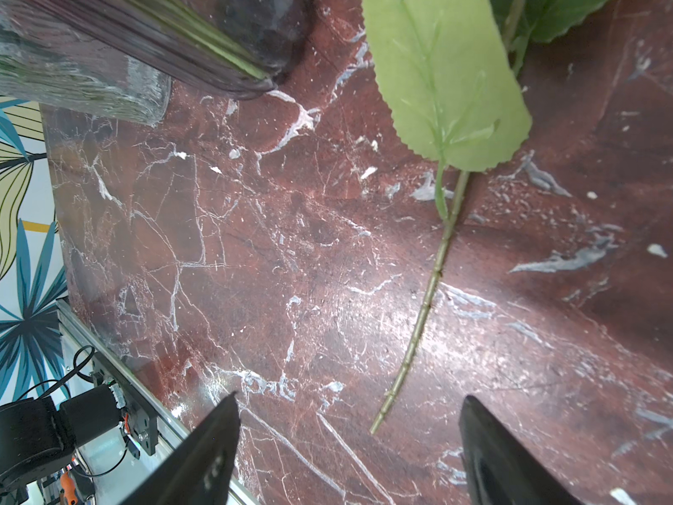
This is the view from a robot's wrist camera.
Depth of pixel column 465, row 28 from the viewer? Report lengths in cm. roughly 8.0 cm
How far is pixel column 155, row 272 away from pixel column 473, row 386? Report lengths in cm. roughly 34.1 cm
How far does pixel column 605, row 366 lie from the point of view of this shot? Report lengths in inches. roughly 4.5 in
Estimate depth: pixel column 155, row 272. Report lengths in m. roughly 0.336 m
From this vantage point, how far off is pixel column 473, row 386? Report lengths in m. roughly 0.147 m
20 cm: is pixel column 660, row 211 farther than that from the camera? no
